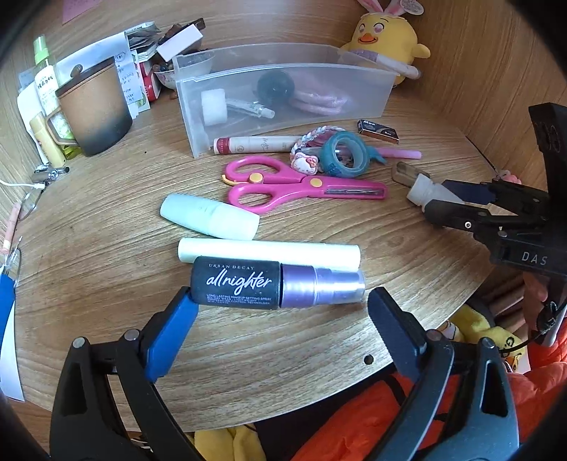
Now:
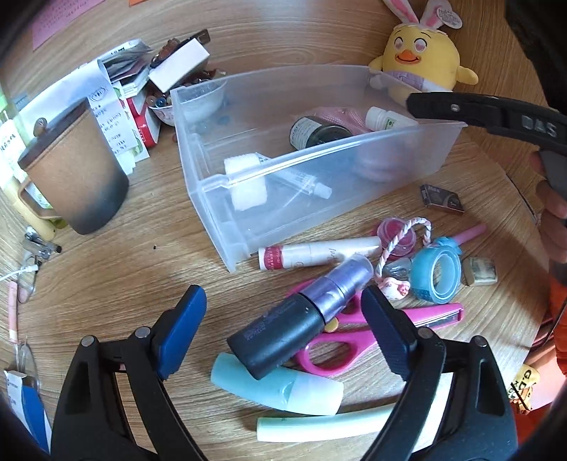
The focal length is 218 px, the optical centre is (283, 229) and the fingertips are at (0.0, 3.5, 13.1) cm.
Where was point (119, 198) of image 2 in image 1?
[123, 130]
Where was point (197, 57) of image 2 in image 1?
[194, 38]
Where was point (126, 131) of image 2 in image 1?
[135, 87]
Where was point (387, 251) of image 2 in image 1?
[304, 139]
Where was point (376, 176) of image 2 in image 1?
[313, 109]
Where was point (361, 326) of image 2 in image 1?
[282, 184]
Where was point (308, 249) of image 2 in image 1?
[247, 139]
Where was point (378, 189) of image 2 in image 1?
[316, 119]
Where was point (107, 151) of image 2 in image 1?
[121, 95]
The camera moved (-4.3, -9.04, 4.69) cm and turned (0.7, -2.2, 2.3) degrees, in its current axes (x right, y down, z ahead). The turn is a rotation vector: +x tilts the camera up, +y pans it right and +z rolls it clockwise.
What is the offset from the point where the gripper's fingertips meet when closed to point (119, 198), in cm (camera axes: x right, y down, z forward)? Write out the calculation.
In image 1: (123, 130)
Lens distortion: too large to triangulate
Depth: about 17.0 cm
Right of the camera: about -16.3 cm
Down from the camera: about -3.0 cm
From the fingertips = (right, down, depth) - fingertips = (-16.3, -3.0, 17.0) - (0.0, 3.5, 13.1) = (-16.3, -6.5, 3.9) cm
Would the fingertips close on that exact spot? no
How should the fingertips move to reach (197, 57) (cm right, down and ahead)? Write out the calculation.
In image 1: (194, 38)
Lens distortion: too large to triangulate
Depth: about 18.1 cm
Right of the camera: about -10.0 cm
Down from the camera: about -20.0 cm
From the fingertips = (right, down, depth) - fingertips = (-10.0, -20.0, 18.1) - (0.0, 3.5, 13.1) = (-10.0, -23.5, 5.0) cm
Would the fingertips close on that exact spot? no
